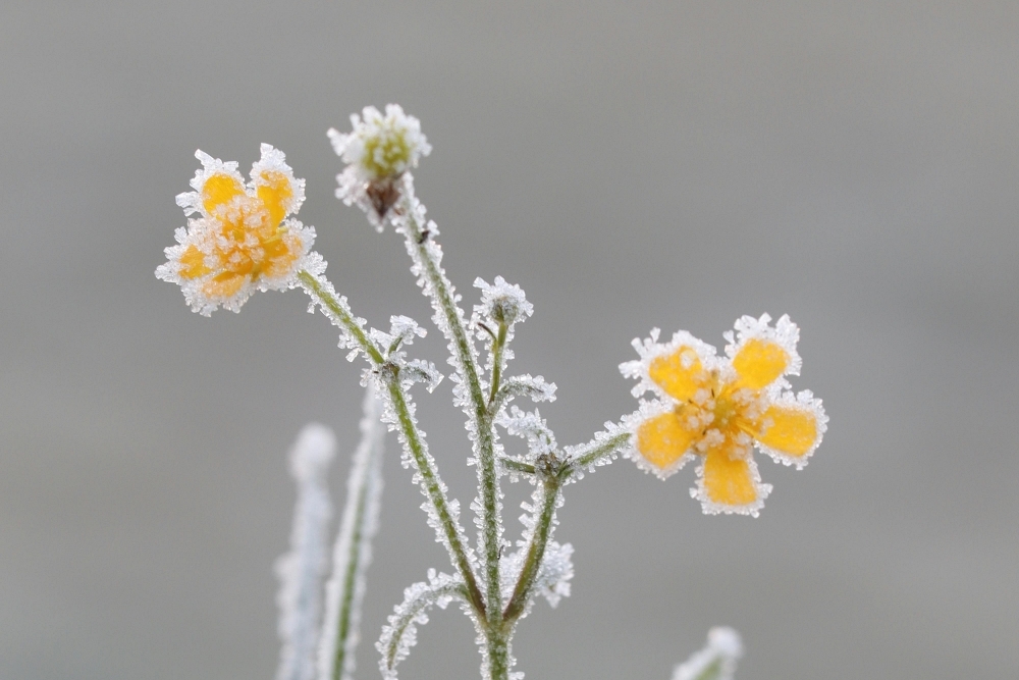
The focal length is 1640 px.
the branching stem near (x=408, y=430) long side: 39 mm
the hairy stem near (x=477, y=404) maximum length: 43 mm
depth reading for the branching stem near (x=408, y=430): 165 mm
